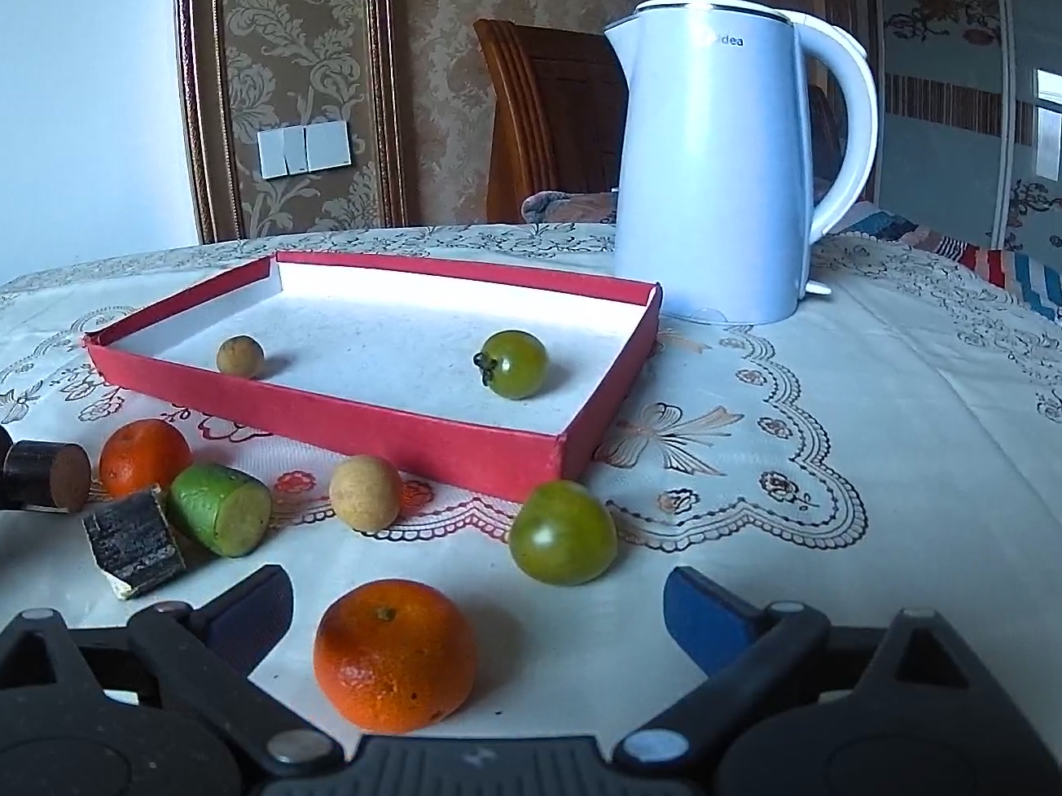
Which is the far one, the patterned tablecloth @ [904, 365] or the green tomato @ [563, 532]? The patterned tablecloth sits farther back.
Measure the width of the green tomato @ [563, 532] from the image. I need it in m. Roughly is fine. It measures about 0.03 m.
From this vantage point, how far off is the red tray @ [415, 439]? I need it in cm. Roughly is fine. The depth is 24 cm.
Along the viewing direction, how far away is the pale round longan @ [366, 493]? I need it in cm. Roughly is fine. Roughly 22 cm from the viewpoint.
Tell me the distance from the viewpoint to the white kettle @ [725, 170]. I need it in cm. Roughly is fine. Somewhere near 36 cm.
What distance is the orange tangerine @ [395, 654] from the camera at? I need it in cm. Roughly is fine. About 14 cm.
